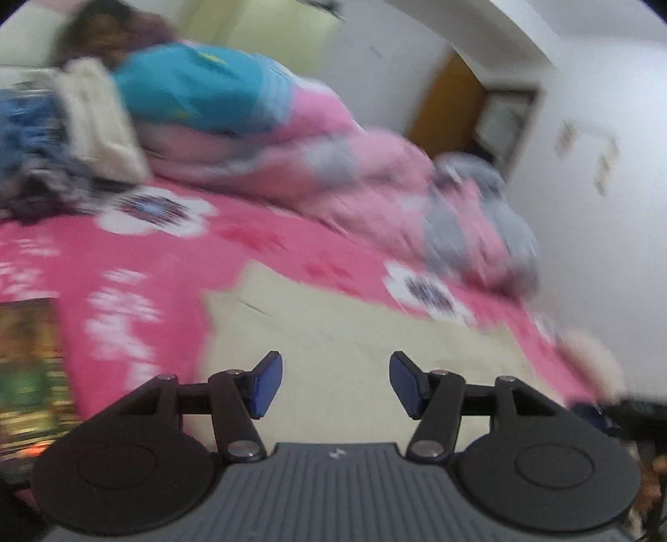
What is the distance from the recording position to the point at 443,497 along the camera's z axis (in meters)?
0.045

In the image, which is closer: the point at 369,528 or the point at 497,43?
the point at 369,528

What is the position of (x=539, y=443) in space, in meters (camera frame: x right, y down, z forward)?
(0.047, 0.036, 0.054)

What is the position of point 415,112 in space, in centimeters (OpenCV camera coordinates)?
(72.9, -157.3, 244.5)

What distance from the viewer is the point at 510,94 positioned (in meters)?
2.187

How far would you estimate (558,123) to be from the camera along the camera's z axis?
171.2cm

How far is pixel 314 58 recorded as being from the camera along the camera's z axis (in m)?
1.896

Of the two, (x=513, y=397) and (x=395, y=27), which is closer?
(x=513, y=397)

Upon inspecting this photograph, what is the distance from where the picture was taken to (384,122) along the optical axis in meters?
2.474

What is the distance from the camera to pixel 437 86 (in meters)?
2.295

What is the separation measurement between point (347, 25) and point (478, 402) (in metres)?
2.903

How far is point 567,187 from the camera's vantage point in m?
1.632

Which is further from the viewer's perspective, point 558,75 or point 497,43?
point 497,43

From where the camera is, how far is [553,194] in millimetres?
1738

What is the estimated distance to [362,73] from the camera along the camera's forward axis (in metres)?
2.212

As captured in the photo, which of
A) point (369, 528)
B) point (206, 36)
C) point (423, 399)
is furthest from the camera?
point (206, 36)

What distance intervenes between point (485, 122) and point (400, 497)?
3236 mm

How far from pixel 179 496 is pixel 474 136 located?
3024 mm

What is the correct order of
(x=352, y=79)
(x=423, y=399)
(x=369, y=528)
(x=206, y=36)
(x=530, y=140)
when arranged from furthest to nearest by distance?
(x=352, y=79) > (x=530, y=140) > (x=206, y=36) > (x=423, y=399) > (x=369, y=528)

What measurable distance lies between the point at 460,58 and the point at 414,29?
50.4 cm

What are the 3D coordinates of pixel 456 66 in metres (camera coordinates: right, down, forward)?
(1.114, -2.024, 2.174)

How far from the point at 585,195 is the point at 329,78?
2.180 m

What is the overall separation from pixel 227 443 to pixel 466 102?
118.79 inches
